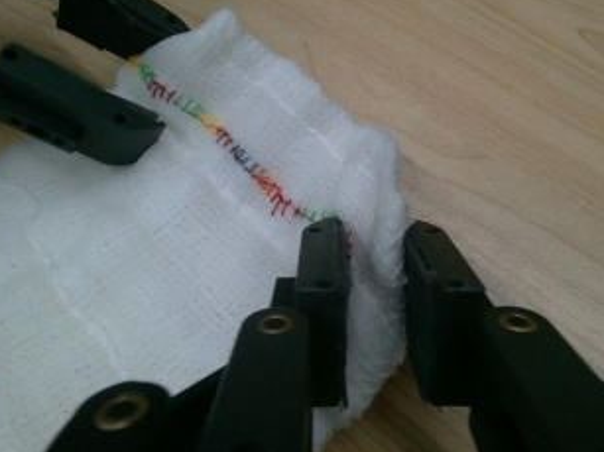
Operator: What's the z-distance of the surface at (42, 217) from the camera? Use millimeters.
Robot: 114 millimeters
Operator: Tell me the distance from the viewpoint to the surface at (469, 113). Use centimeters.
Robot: 13.0 centimeters
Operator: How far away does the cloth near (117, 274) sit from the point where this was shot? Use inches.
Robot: 4.0 inches
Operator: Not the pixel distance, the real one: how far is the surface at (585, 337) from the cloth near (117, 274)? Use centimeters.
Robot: 11.2 centimeters
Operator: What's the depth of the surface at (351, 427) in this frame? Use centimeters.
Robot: 9.3 centimeters
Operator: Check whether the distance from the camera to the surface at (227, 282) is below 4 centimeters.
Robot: no
